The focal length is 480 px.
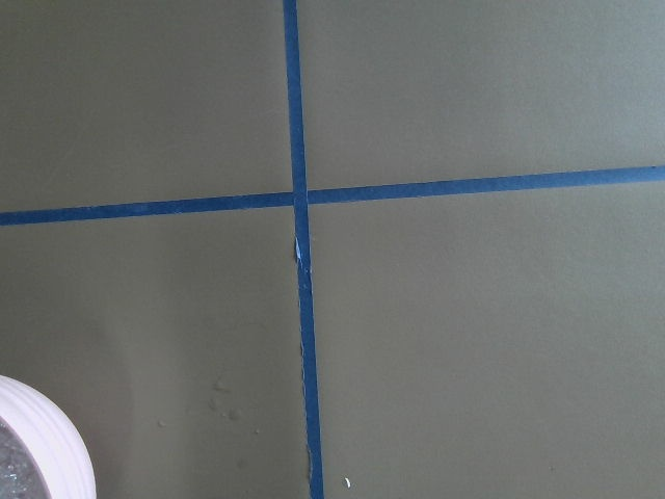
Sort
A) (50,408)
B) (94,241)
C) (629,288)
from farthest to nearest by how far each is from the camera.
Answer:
(94,241)
(629,288)
(50,408)

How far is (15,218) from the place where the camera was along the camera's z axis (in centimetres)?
37.0

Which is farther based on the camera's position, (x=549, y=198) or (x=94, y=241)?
(x=94, y=241)

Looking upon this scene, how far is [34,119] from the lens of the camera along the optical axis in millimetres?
369

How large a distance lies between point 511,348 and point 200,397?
0.230m

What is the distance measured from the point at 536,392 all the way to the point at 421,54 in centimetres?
25.5

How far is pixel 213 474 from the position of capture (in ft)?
1.168

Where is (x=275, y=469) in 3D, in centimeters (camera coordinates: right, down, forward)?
(-4.2, 16.3, 35.3)

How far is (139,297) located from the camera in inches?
14.23

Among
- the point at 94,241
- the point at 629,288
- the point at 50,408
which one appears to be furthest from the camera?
the point at 94,241

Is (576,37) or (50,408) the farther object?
(576,37)

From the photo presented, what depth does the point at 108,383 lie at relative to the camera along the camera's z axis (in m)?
0.362

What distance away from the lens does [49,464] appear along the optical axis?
10.51 inches

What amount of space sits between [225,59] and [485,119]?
19.5 cm

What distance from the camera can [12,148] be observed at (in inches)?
14.57

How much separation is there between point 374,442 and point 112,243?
244mm

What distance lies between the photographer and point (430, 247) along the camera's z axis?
0.346 meters

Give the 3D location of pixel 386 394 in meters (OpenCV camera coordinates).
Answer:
(0.038, 0.106, 0.348)

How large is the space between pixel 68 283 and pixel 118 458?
0.453 feet

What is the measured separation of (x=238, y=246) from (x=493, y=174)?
192 mm

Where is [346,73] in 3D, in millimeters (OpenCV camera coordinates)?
(9, -128, 351)

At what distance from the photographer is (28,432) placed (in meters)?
0.268

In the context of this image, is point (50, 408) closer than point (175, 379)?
Yes
